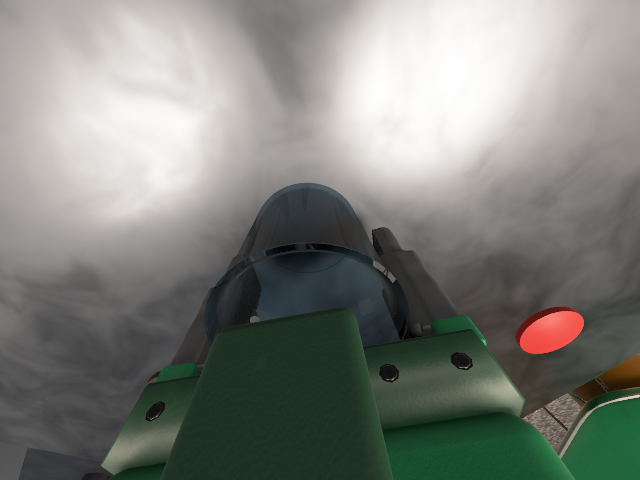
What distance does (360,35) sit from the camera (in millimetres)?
125

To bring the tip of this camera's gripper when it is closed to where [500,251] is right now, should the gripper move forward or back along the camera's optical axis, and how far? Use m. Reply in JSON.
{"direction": "forward", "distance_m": 0.034}

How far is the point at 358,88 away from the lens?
13.6 centimetres

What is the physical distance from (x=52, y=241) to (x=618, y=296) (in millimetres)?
448

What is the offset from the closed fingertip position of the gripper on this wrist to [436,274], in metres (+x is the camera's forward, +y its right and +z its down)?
(0.041, 0.096, 0.015)

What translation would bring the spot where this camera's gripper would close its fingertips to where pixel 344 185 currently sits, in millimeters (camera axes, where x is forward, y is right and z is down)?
(3, 20, -48)

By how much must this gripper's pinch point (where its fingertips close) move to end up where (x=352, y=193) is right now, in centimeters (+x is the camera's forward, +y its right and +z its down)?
(0.6, 2.5, -4.3)

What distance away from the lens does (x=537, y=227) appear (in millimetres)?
183

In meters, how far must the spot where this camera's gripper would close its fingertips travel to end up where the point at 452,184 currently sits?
0.103

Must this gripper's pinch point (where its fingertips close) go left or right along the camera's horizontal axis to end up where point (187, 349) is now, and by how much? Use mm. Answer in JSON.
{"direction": "left", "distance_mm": 46}

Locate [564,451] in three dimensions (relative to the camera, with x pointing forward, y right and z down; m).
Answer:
(0.486, 0.473, 0.409)

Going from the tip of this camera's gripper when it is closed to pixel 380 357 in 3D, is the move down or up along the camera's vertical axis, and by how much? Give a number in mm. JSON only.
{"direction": "down", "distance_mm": 18}

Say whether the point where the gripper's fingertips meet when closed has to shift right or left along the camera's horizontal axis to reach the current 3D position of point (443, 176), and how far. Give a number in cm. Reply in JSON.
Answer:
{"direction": "right", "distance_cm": 8.3}

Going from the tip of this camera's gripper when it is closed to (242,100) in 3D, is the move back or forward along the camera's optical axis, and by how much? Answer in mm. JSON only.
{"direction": "back", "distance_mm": 22}

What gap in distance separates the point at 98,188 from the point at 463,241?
246mm

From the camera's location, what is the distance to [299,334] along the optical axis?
0.165 ft

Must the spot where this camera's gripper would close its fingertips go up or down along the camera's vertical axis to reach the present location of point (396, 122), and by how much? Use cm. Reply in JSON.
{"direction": "up", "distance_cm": 8.0}

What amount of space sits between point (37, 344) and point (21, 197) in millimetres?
141

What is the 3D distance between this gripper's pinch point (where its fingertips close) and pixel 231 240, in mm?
62

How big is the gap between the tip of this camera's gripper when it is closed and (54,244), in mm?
177
